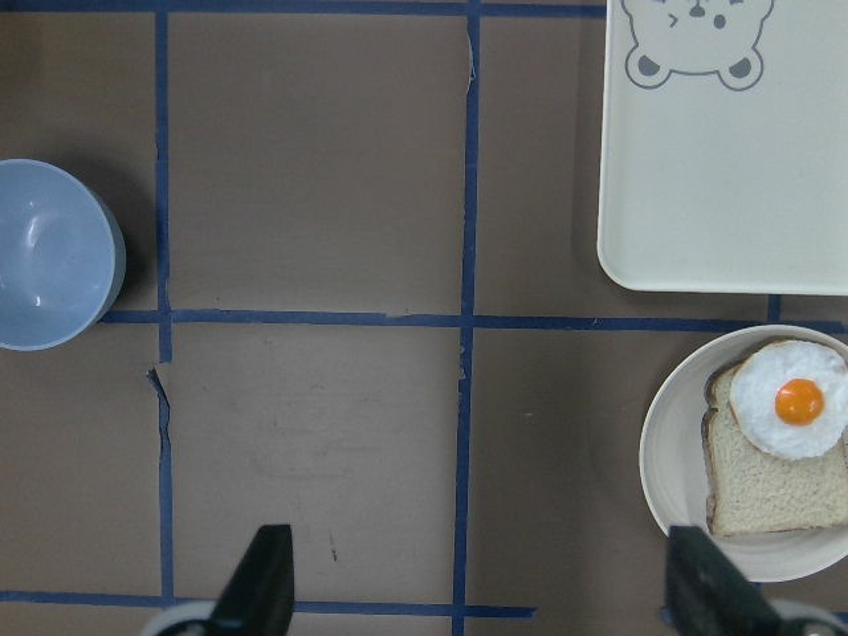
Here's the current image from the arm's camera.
(1) To move the bread near [761, 490] to the centre of the picture, should it be slid left or right?
Solution: left
(2) If the frame stays fixed, which way must the picture move to put the bread near [761, 490] in the centre, right or left?
Solution: left
(3) If I push the plate near [672, 471] from its left side, will it move toward the centre or away from the centre of the photo?
Solution: away from the centre
(4) Bucketing x into two bins where bin 0 is the right half, which does the part of the plate near [672, 471] fall in, column 1 or column 0?
Solution: column 0
